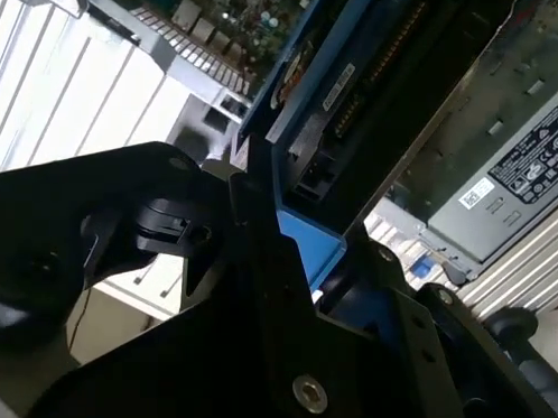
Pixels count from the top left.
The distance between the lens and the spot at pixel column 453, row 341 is 0.11 m.
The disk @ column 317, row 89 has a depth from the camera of 0.14 m.
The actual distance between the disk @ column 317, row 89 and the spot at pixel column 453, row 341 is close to 0.09 m.
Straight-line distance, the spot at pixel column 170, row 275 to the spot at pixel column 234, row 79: 0.31 m.
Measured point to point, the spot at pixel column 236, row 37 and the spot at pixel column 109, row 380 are 0.39 m apart.
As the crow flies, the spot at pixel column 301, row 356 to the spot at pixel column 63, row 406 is 0.03 m.
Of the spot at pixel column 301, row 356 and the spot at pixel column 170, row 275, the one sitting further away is the spot at pixel column 170, row 275.
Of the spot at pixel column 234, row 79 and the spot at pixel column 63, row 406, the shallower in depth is the spot at pixel column 63, row 406.
